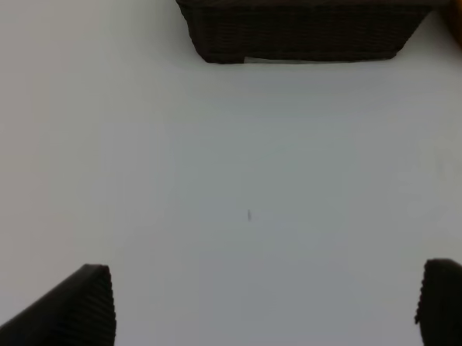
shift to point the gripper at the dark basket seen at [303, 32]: right 55 mm; up 3 mm
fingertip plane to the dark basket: 428 mm
